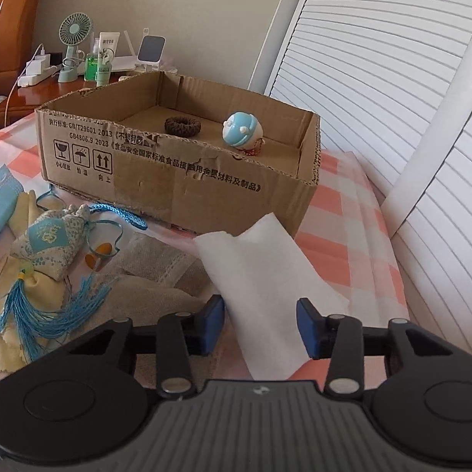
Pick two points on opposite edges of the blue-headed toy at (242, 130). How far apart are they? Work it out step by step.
True span ≈ 5.4 cm
Opposite edges: (224, 121), (264, 142)
Apparent span = √((264 − 224)² + (142 − 121)²) = 45 px
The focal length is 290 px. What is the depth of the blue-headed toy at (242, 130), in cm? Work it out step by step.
Depth = focal length × true span / apparent span = 290 × 5.4 / 45 = 34.8 cm
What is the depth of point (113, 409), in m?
0.048
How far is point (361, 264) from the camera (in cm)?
27.2
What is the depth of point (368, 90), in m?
0.484
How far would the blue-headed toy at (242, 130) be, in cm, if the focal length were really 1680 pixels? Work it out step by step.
Depth = focal length × true span / apparent span = 1680 × 5.4 / 45 = 201.6 cm
